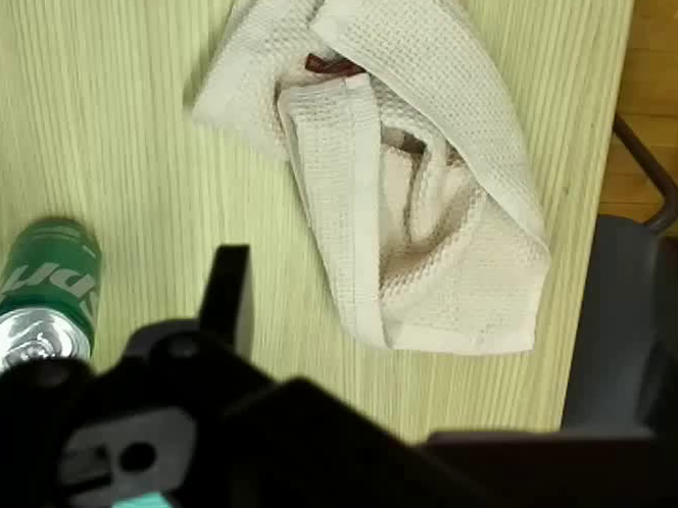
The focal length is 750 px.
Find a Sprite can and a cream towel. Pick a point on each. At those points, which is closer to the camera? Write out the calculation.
Sprite can: at (41, 318), depth ≈ 38.2 cm
Cream towel: at (399, 142), depth ≈ 50.9 cm
Comparison: 38.2 < 50.9
Closer to the camera: Sprite can
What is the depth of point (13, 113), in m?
0.439
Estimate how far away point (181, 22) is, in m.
0.439
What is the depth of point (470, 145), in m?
0.486
